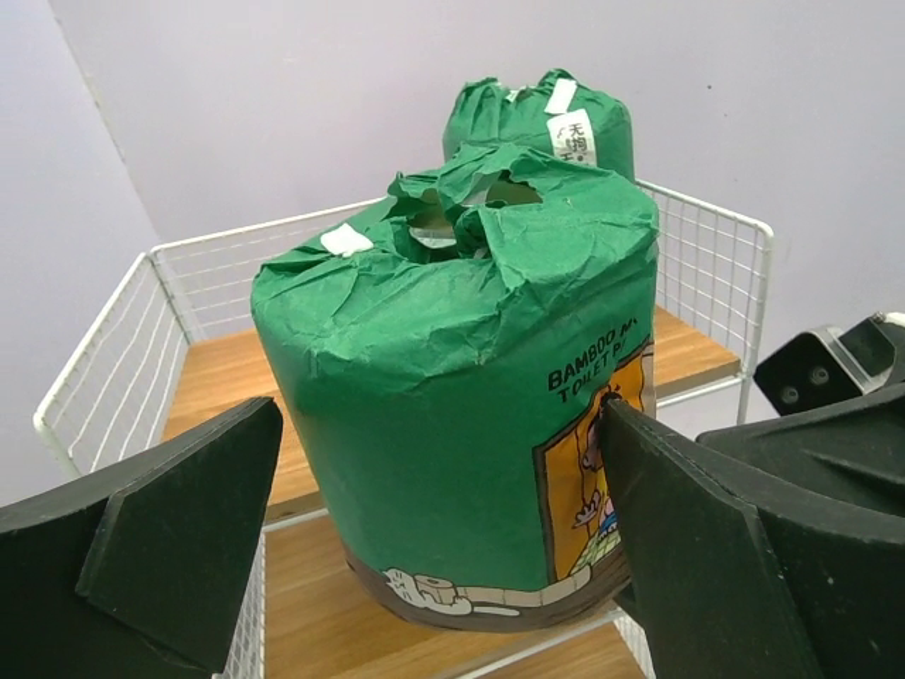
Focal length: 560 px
Should the end effector go left or right so it's aligned with the wooden board at column 228, row 371?
left
Give the lateral move that would center the gripper on the green wrapping at column 447, row 368. Measure in millimetres.
5 to the right
Is the gripper going to be short of the wooden board at column 228, row 371 even after moving 52 mm in the direction it points?
Yes
